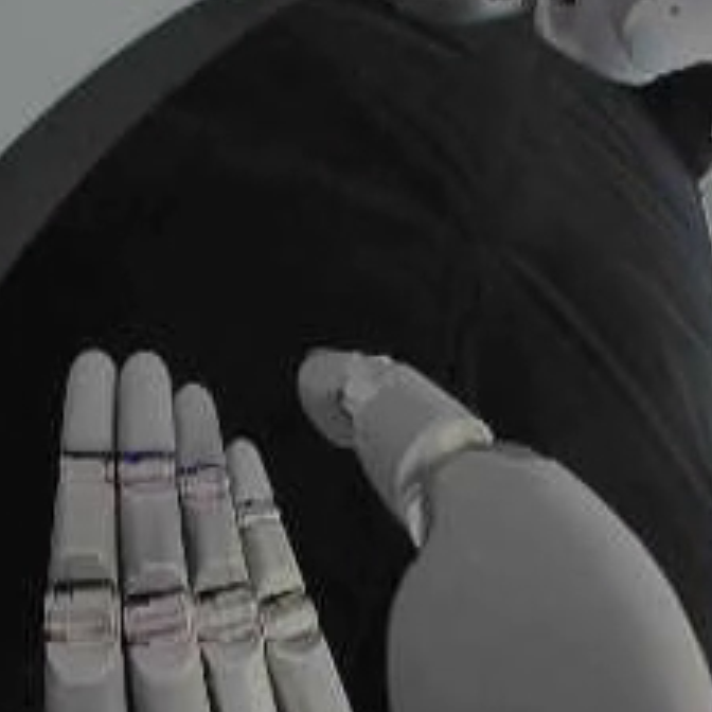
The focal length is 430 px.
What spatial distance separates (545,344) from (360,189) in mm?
519

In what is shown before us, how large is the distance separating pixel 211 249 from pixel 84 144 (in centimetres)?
52.9

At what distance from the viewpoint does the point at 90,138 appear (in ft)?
0.754

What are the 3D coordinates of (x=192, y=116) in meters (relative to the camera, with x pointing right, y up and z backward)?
(-0.340, 0.426, -0.864)

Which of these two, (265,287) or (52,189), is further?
(265,287)

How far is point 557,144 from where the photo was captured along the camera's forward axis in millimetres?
1393

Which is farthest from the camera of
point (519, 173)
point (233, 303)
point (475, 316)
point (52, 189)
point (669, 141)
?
point (669, 141)

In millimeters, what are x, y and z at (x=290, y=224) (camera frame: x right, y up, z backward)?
(-126, 211, -845)

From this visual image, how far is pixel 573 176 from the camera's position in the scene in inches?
53.43

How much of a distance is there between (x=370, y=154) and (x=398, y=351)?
16.24 inches

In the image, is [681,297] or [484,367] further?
[681,297]

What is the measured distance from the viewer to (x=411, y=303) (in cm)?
88.1

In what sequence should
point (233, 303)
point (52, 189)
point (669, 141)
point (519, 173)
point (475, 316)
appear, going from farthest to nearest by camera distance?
point (669, 141)
point (519, 173)
point (475, 316)
point (233, 303)
point (52, 189)

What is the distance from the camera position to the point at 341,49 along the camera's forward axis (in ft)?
3.661

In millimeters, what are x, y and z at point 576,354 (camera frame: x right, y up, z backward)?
(568, 28, -1037)

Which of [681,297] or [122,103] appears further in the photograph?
[681,297]

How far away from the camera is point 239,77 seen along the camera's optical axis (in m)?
0.951

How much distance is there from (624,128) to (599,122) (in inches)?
10.60

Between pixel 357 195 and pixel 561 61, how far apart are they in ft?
4.748

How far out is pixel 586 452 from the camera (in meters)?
0.935

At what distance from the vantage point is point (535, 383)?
0.941 metres

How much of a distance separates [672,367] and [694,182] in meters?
1.543

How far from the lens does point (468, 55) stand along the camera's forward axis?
1.368 m
